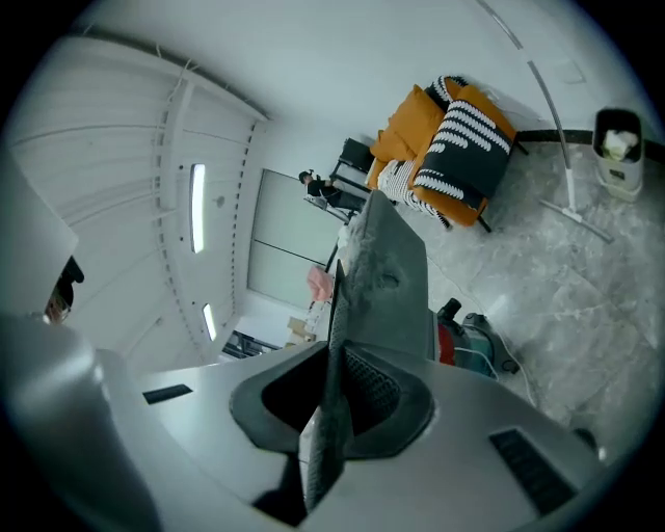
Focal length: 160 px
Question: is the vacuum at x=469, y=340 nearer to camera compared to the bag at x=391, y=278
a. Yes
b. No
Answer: b.

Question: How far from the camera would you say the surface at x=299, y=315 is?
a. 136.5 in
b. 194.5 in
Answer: b.

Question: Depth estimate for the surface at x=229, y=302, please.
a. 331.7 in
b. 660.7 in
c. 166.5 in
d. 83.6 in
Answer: c.

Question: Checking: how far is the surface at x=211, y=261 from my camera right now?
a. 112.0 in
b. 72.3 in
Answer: a.

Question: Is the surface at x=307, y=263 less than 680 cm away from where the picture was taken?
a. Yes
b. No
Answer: a.

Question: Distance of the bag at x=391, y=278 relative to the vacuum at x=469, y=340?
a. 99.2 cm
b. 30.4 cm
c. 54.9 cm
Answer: c.

